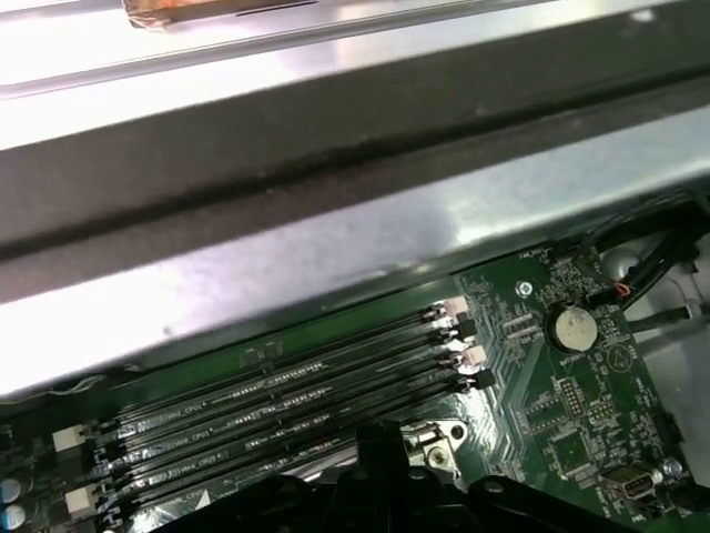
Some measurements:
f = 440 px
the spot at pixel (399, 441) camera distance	0.126 m
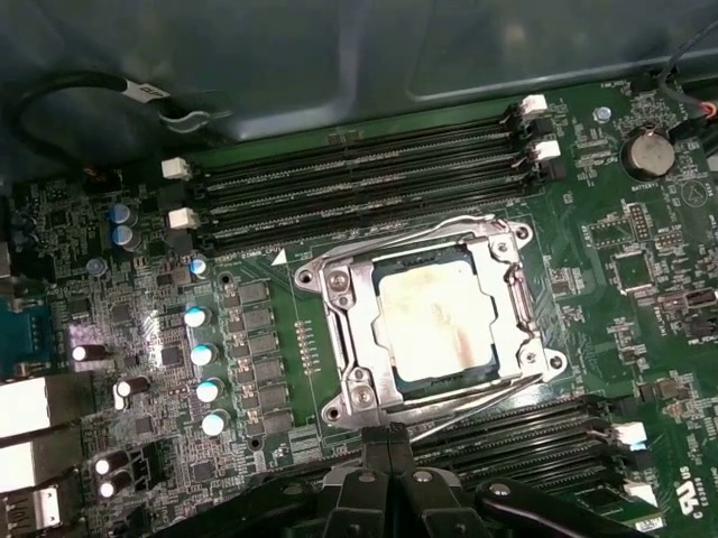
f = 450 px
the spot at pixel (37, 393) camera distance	0.144 m
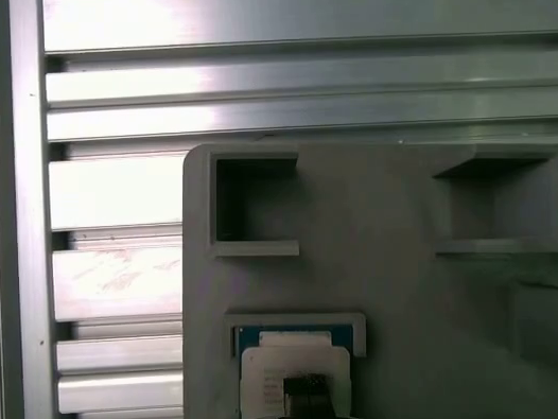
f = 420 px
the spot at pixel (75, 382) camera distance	0.180 m
